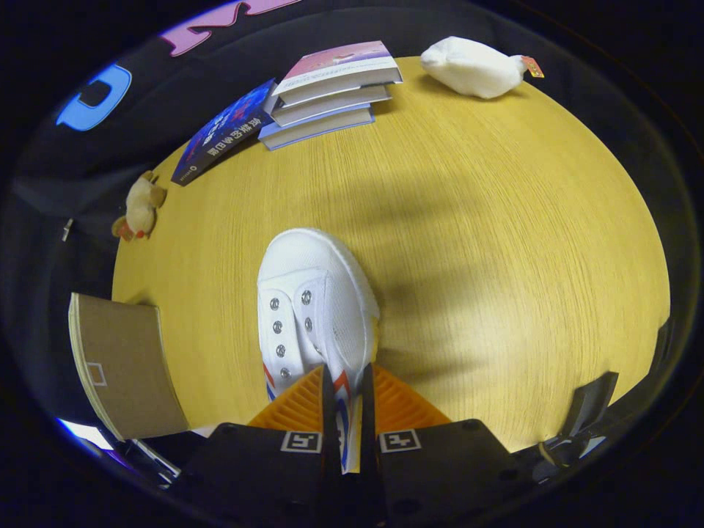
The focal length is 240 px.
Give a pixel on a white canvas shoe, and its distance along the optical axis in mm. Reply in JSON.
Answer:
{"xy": [315, 308], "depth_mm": 141}

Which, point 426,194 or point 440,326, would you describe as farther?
point 426,194

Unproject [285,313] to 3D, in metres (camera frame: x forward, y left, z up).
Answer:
(0.150, 0.043, -0.037)

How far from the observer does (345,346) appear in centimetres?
13.1

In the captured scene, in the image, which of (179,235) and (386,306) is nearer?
(386,306)

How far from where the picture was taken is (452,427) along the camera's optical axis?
0.200 feet

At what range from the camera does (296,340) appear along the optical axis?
0.140 metres

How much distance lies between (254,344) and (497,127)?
40.5cm

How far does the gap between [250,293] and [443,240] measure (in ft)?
0.688

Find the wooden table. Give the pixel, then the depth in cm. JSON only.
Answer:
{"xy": [499, 242], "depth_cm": 17.9}

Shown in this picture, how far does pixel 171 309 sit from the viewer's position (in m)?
0.303

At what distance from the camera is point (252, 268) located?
0.259 m

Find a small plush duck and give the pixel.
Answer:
(141, 207)

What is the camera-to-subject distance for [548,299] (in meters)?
0.150

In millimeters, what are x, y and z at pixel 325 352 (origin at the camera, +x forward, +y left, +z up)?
(131, 15, -59)

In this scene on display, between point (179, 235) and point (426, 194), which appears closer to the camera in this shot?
point (426, 194)

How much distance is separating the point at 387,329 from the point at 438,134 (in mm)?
248

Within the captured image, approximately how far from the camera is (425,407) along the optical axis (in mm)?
87

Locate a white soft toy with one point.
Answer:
[473,67]

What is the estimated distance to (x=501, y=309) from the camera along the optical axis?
0.540 ft

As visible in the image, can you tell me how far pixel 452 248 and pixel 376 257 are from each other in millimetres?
67
